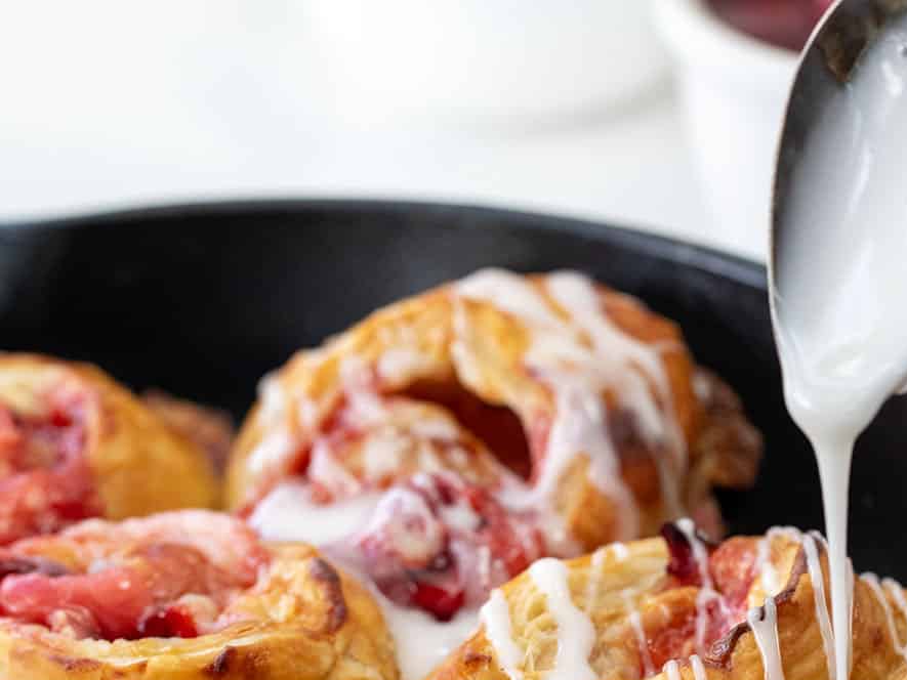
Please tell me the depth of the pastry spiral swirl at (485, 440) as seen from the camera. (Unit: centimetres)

47.4

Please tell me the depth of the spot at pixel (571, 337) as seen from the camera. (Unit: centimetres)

46.2

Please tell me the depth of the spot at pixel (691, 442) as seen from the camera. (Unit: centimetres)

46.7

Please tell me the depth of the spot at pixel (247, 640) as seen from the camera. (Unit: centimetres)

38.7

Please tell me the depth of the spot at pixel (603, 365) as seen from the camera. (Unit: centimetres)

45.7

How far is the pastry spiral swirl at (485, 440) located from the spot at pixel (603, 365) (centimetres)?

2.8

